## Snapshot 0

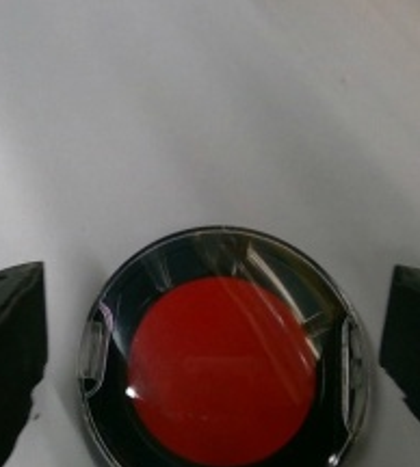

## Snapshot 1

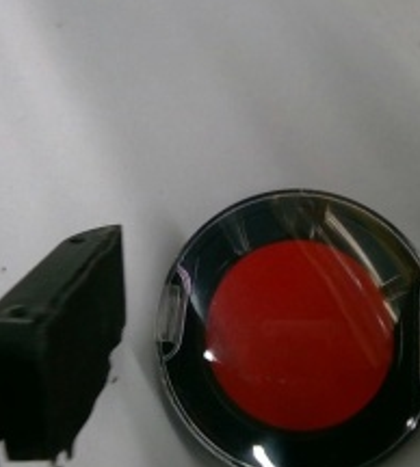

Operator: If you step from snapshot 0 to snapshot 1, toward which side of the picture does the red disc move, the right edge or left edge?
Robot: right edge
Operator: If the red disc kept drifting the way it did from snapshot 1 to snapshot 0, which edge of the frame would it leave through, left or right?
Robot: left
